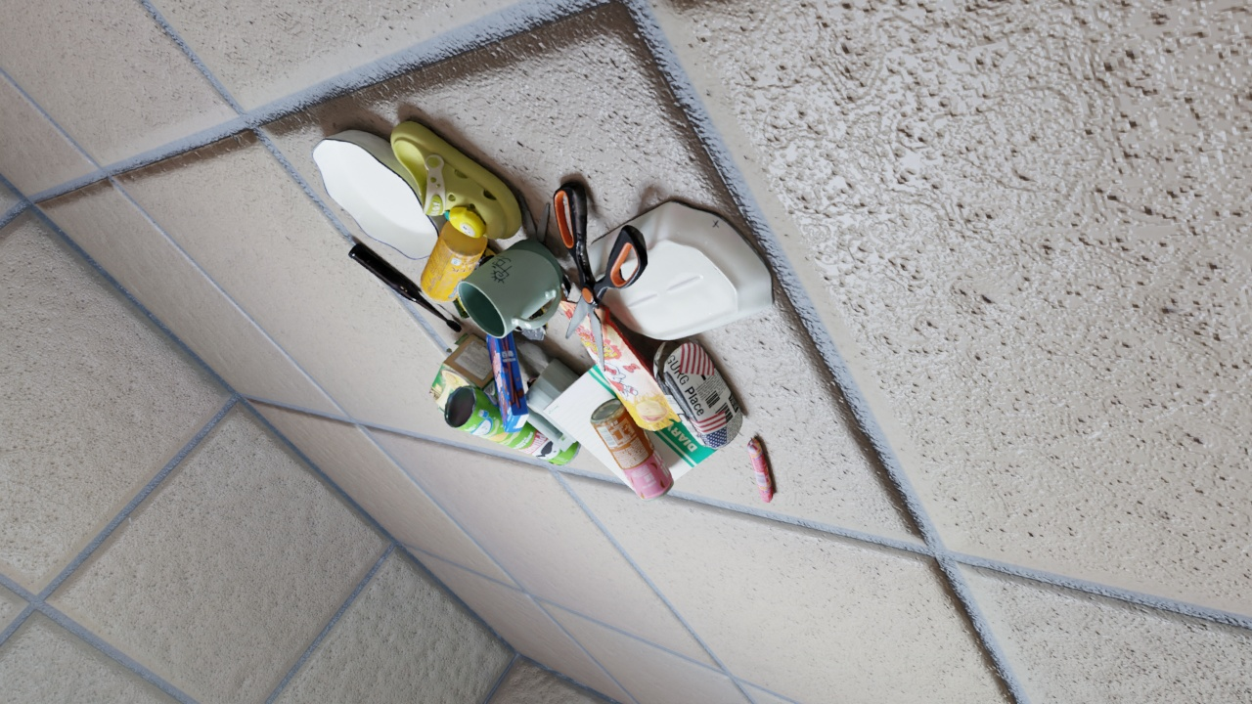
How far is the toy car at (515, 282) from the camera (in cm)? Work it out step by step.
Edge pixels: (460, 289), (559, 289)
Actual size across the view: about 13.5 cm
Size in pixels = 559 - 460 = 99 px
Focal length: about 900 px
Depth = focal length * actual size / size in pixels = 900 * 13.5 / 99 = 122.7 cm
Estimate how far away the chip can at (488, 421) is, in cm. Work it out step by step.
Edge pixels: (445, 400), (579, 449)
Actual size across the view: about 22.4 cm
Size in pixels = sqrt((579 - 445)^2 + (449 - 400)^2) = 143 px
Depth = focal length * actual size / size in pixels = 900 * 22.4 / 143 = 141.0 cm
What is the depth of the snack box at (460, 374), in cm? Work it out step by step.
Edge pixels: (429, 391), (491, 364)
Actual size across the view: about 10.9 cm
Size in pixels = sqrt((491 - 429)^2 + (391 - 364)^2) = 68 px
Depth = focal length * actual size / size in pixels = 900 * 10.9 / 68 = 144.3 cm
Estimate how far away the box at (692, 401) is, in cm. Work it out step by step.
Edge pixels: (662, 342), (727, 444)
Actual size across the view: about 15.0 cm
Size in pixels = sqrt((727 - 662)^2 + (444 - 342)^2) = 121 px
Depth = focal length * actual size / size in pixels = 900 * 15.0 / 121 = 111.6 cm
